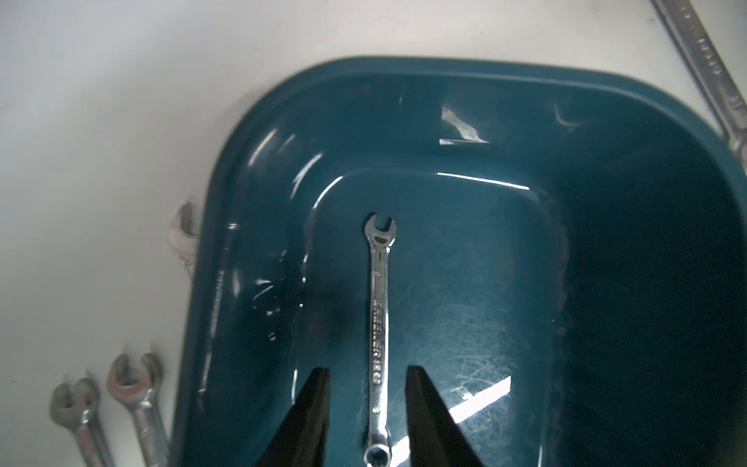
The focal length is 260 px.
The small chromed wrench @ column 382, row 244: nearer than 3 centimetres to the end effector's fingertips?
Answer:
no
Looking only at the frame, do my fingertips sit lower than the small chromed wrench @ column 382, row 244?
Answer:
yes
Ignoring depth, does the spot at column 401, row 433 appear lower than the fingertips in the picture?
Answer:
yes
